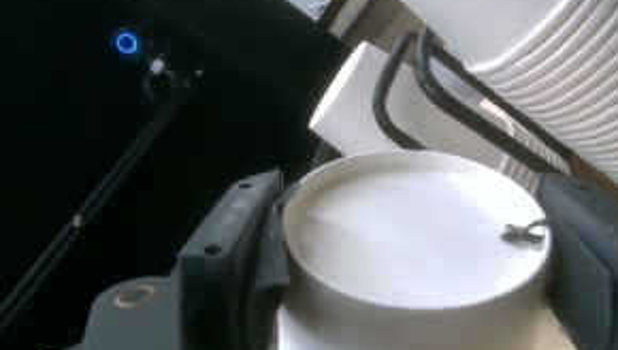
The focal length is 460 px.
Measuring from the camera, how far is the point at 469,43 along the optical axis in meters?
0.160

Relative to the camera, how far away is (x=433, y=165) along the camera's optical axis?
0.121m

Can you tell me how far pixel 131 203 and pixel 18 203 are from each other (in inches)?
10.13

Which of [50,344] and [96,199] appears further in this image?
[96,199]

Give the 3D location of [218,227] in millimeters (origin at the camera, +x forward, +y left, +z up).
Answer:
(81, 15, -9)

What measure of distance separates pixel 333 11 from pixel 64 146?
83.0 centimetres

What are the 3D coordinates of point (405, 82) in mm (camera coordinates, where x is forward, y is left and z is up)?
(221, -47, 45)

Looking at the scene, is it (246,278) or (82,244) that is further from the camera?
(82,244)

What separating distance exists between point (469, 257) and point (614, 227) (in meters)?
0.025

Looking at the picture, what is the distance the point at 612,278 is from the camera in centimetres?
7.0

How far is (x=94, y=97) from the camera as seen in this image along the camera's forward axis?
141.6 centimetres

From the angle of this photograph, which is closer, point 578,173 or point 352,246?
point 352,246

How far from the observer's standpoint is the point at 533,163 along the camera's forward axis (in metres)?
0.175

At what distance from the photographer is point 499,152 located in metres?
0.223

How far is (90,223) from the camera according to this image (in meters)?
1.302

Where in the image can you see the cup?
(410, 310)

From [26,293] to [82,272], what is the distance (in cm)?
13.0

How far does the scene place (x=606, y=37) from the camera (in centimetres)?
13.4
